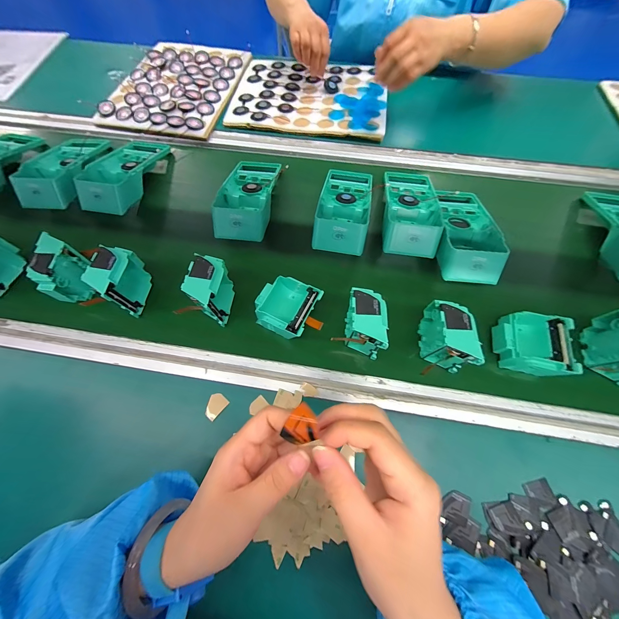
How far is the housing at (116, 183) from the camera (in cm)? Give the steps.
Edge pixels: (77, 199), (170, 151)
True size ≈ 18.7 cm
Apparent size = √((170 - 77)² + (199 - 151)²) = 105 px
Focal length ≈ 270 px
Depth = focal length · true size / apparent size = 270 · 18.7 / 105 = 48.1 cm
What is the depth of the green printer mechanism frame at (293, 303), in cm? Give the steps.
Edge pixels: (298, 280), (271, 331)
True size ≈ 8.1 cm
Apparent size = √((298 - 271)² + (331 - 280)²) = 58 px
Depth = focal length · true size / apparent size = 270 · 8.1 / 58 = 37.7 cm
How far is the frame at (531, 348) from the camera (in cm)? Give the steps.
Edge pixels: (492, 344), (572, 344)
True size ≈ 10.5 cm
Apparent size = 572 - 492 = 80 px
Depth = focal length · true size / apparent size = 270 · 10.5 / 80 = 35.4 cm
